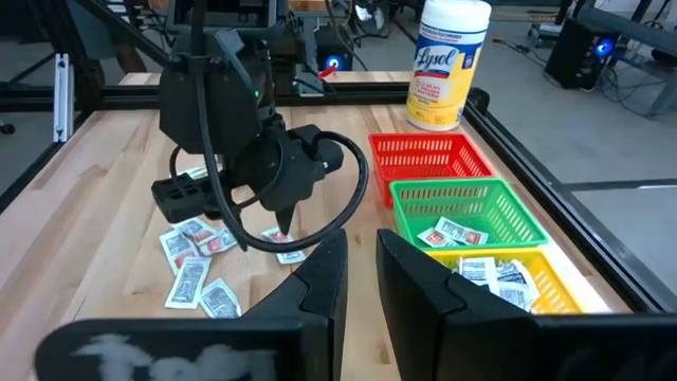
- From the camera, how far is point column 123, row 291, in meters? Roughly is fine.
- 0.36 m, roughly.
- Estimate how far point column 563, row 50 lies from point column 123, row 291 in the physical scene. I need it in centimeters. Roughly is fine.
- Roughly 375 cm in a straight line.
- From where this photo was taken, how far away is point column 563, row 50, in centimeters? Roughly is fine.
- Around 304 cm.
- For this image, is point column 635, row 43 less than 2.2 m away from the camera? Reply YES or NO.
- NO
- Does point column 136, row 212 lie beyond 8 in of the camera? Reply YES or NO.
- YES
